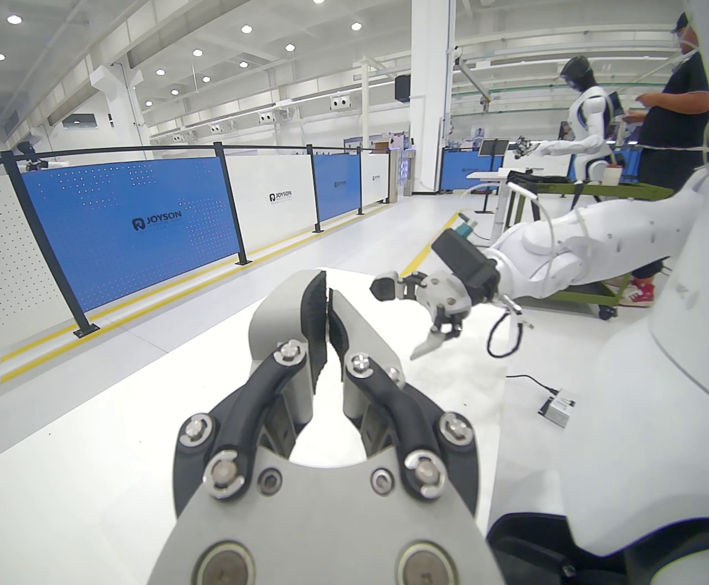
> Estimate the camera's range to the surface at x=78, y=319. Measure in cm. Just the number.
168
> how far away is the surface at x=190, y=207 from the camera in this shot
Measure in cm. Just the number.
224
> If you measured straight from the surface at x=57, y=402 to the surface at x=235, y=196 with a ruler, what would you get? Measure in cm. Just the number.
211
